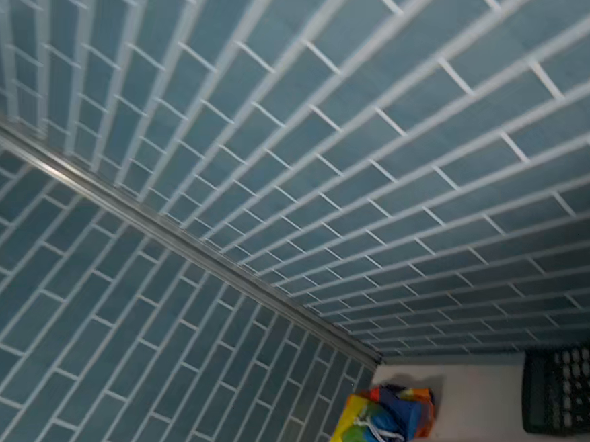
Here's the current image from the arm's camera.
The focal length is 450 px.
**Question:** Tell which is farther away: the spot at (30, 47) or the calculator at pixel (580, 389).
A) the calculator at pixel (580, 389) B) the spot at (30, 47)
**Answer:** B

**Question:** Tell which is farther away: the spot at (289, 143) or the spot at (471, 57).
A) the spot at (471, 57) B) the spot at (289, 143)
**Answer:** B

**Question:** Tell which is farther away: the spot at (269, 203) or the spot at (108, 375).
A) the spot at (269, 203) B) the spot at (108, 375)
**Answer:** B

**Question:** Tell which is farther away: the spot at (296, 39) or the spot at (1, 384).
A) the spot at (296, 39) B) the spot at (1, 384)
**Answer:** B

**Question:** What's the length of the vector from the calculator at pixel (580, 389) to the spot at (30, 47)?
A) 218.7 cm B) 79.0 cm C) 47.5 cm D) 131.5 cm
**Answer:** B

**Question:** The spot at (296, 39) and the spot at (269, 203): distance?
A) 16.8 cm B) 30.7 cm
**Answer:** B

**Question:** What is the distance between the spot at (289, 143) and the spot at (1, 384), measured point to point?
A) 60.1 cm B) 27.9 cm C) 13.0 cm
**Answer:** A

